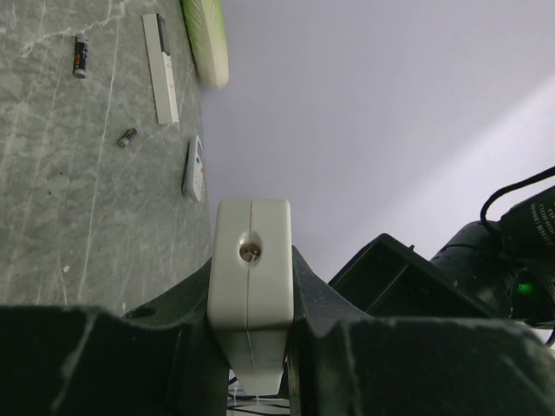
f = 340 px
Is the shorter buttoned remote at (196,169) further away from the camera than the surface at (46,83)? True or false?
true
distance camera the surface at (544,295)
24.9 centimeters
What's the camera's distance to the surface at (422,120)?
81.6 centimeters
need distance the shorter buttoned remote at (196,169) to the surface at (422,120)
55.5 centimeters
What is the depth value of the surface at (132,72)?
43.5 centimeters
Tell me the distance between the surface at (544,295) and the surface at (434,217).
61.5 centimeters
